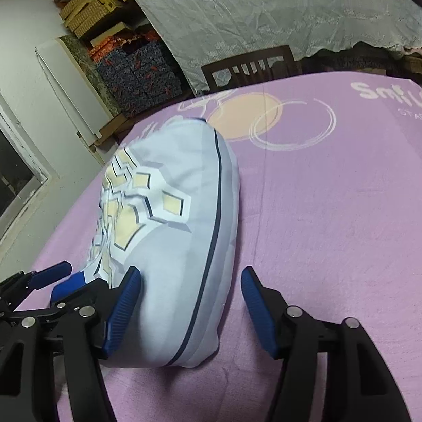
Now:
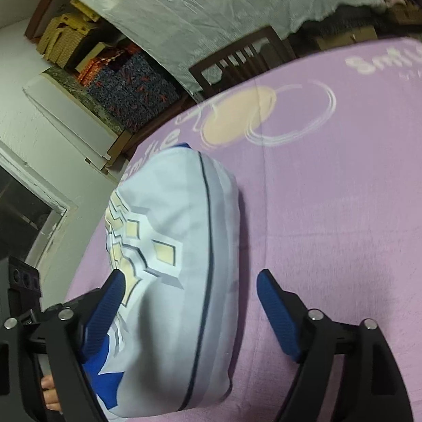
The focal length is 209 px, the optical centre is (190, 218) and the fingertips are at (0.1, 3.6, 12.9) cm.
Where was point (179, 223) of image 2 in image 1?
[190, 179]
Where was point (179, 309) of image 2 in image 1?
[184, 251]
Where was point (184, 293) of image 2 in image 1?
[192, 237]
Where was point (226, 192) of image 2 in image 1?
[234, 165]
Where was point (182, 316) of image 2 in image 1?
[187, 256]
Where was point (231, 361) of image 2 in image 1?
[221, 320]
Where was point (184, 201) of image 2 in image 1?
[197, 162]
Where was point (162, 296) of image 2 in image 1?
[165, 240]
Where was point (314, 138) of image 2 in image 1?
[311, 148]
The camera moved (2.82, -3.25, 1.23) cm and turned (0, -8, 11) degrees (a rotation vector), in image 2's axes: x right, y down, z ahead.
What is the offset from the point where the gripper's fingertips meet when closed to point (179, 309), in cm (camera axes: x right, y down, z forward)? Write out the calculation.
In image 1: (184, 251)
Lens distortion: too large to triangulate
Depth by eye ≈ 12.9 cm
Right of the camera ≈ -0.7 cm
Down from the camera ≈ 6.0 cm
From the fingertips = (right, down, depth) − fingertips = (-0.7, 6.0, 12.9) − (0.1, 3.6, 12.9) = (-0.8, 2.4, 0.0) cm
Would the fingertips close on that exact spot? no
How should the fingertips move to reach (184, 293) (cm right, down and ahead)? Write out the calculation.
In image 1: (192, 237)
Lens distortion: too large to triangulate
Depth by eye ≈ 13.4 cm
Right of the camera ≈ -0.4 cm
Down from the camera ≈ 5.1 cm
From the fingertips = (right, down, depth) − fingertips = (-0.4, 5.1, 13.4) − (0.1, 3.6, 12.9) = (-0.5, 1.5, 0.5) cm
Would the fingertips close on that exact spot? maybe
